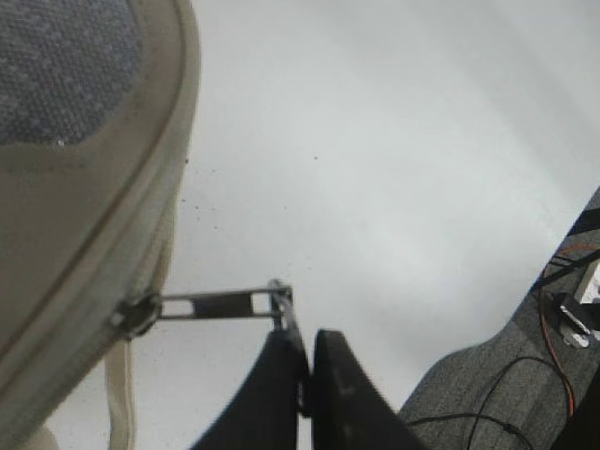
The estimated depth of the surface at 423,162 from the camera is 36.2 cm.
In the real scene, the surface at 399,293 and the surface at 576,366 are separated by 136.6 cm, point to point.
As far as I can tell, the surface at 576,366 is 148.3 cm from the camera.
